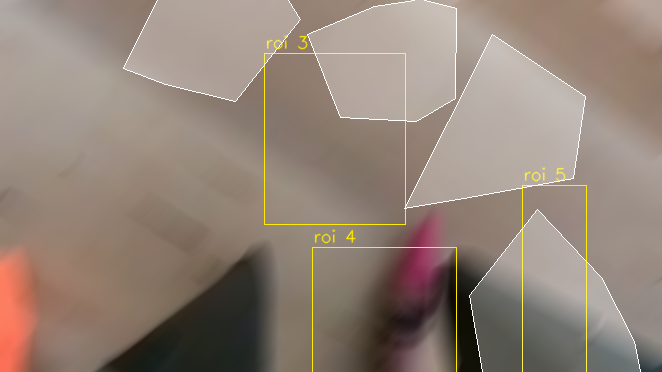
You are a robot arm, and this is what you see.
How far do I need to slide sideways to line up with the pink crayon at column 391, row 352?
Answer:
Right 6 mm
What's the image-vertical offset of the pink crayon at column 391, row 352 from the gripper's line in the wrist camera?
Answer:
Down 16 mm
